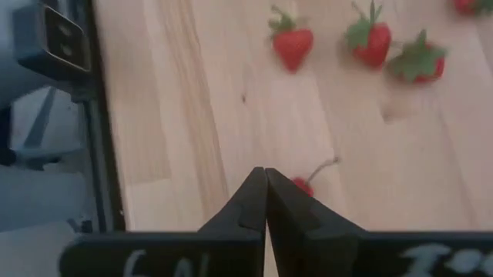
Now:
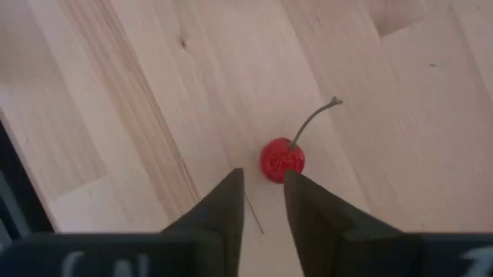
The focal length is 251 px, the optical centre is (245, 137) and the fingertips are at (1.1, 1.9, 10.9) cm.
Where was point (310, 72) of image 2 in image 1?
[328, 134]
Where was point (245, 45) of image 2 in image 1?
[286, 108]
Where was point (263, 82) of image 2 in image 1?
[293, 135]
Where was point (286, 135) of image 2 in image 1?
[303, 176]
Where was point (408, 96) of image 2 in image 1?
[398, 166]
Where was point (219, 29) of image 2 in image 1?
[270, 95]
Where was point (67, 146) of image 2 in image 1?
[149, 150]
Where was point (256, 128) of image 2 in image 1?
[282, 166]
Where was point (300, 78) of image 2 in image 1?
[320, 137]
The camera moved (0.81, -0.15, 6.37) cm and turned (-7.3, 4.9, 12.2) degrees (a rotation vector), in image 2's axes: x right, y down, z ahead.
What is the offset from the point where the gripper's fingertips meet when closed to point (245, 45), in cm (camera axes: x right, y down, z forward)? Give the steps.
Match in image 1: (286, 108)
Lens distortion: small
With the camera's turn undone = (286, 108) rotated by (7.3, -4.9, -12.2) degrees = (255, 70)
Shift in y = 70 - 45 = 25 px
Pixels from centre = 70 - 137 = -67 px
Depth = (focal length * move down - pixels from centre * move ahead) / shift = (251 * (-0.15) - (-67) * 6.37) / 25 = (-37.65 - (-426.79)) / 25 = 389.14 / 25 = 15.6 cm
Right of the camera = (x - centre x) * depth / focal length = (245 - 245) * 15.6 / 251 = 0.0 cm
Down from the camera = (y - centre y) * depth / focal length = (45 - 137) * 15.6 / 251 = -5.7 cm
Offset = (right, down, depth) - fingertips = (0.0, -5.7, 15.6) - (1.1, 1.9, 10.9) = (-1.1, -7.6, 4.7) cm
If I closed now, would that point be between the fingertips? no
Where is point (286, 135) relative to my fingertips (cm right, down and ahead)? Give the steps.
Match in image 1: (303, 176)
Lens distortion: small
With the camera's turn undone = (303, 176) rotated by (7.3, -4.9, -12.2) degrees = (284, 133)
Shift in x = 284 - 286 = -2 px, too small to triangulate
Depth by eye ~ 15.7 cm
Right of the camera = (x - centre x) * depth / focal length = (286 - 245) * 15.7 / 251 = 2.6 cm
Down from the camera = (y - centre y) * depth / focal length = (135 - 137) * 15.7 / 251 = -0.1 cm
Offset = (right, down, depth) - fingertips = (2.6, -0.1, 15.7) - (1.1, 1.9, 10.9) = (1.5, -2.0, 4.8) cm
If I closed now, would that point be between the fingertips? no
